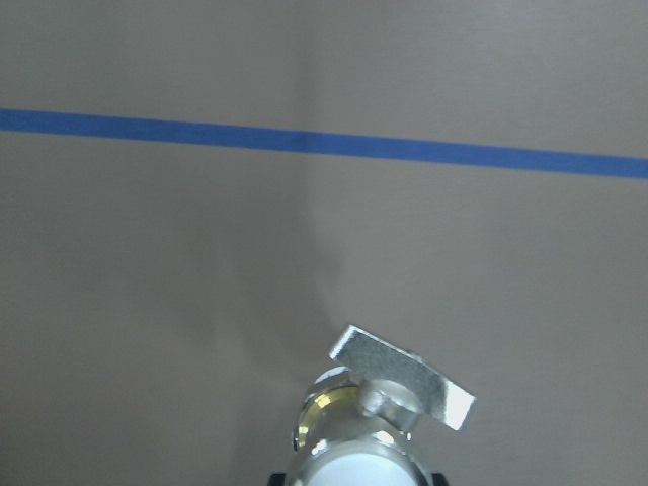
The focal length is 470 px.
- true distance point (x=378, y=18) to point (x=264, y=36): 5.5 cm
- point (x=132, y=125) depth: 22.3 cm
- point (x=264, y=36) z distance from camera: 22.3 cm
- point (x=196, y=79) z distance from camera: 22.3 cm
- point (x=152, y=247) depth value: 22.7 cm
- point (x=378, y=18) depth from viewpoint: 22.5 cm
- point (x=595, y=434) distance to camera: 24.1 cm
- point (x=606, y=196) distance from lens: 23.5 cm
